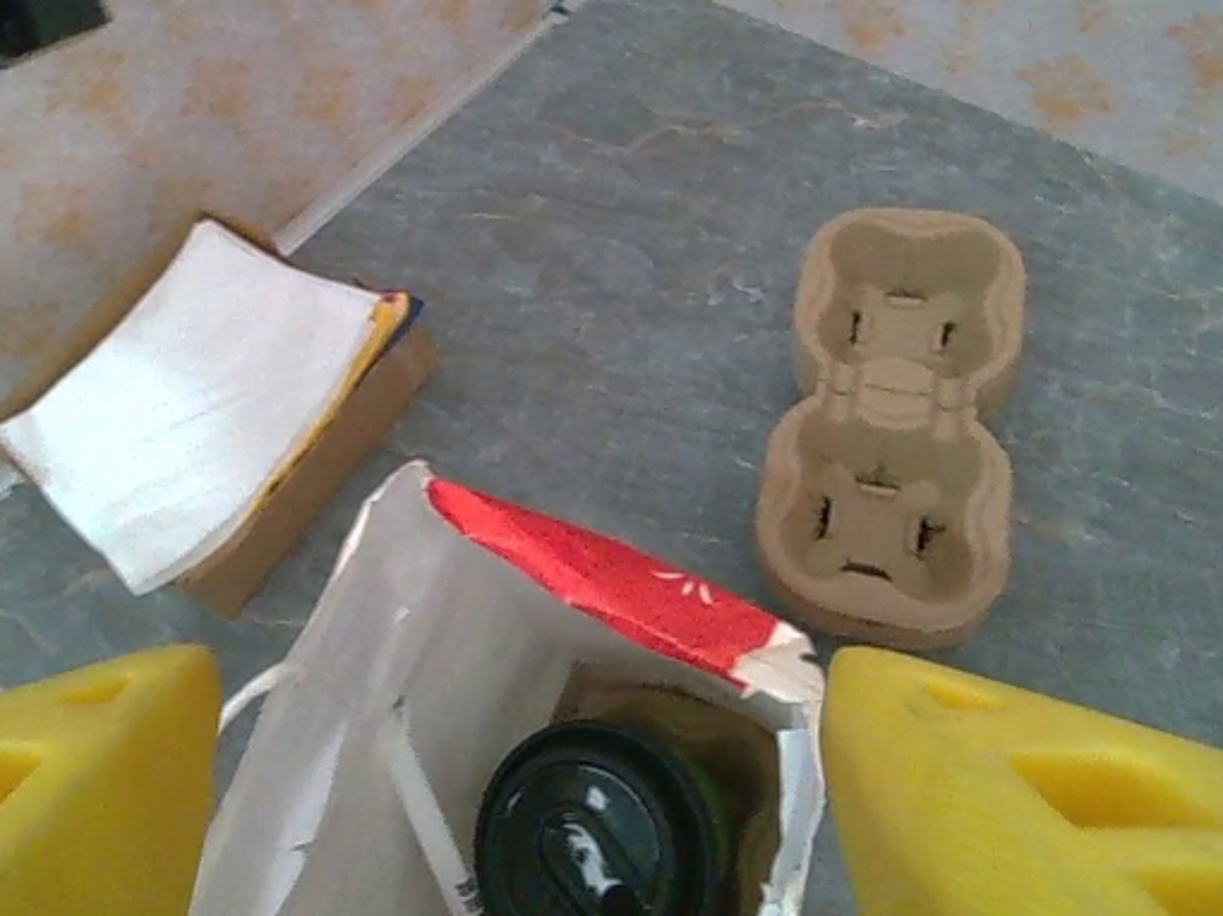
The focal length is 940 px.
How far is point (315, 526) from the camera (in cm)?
56.8
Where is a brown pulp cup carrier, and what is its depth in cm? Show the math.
Location: (895, 418)
Opposite edges: (781, 422), (991, 434)
Apparent size = √((991 - 781)² + (434 - 422)²) = 210 px
Physical size ≈ 9.3 cm
Distance from the camera = focal length · physical size / apparent size = 940 · 9.3 / 210 = 41.6 cm
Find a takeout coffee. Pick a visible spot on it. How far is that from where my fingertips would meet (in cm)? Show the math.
Where the fingertips would meet: at (524, 692), depth ≈ 9.3 cm
Takeout coffee: at (603, 833), depth ≈ 31.8 cm
Forward = object depth - fingertip depth = 31.8 - 9.3 = 22.5 cm
Right of the fingertips ≈ 2.8 cm
Down from the fingertips ≈ 13.3 cm
Distance = √(forward² + right² + down²) = √(22.5² + 2.8² + 13.3²) = 26.3 cm
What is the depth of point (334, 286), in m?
0.589
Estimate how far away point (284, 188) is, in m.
0.768
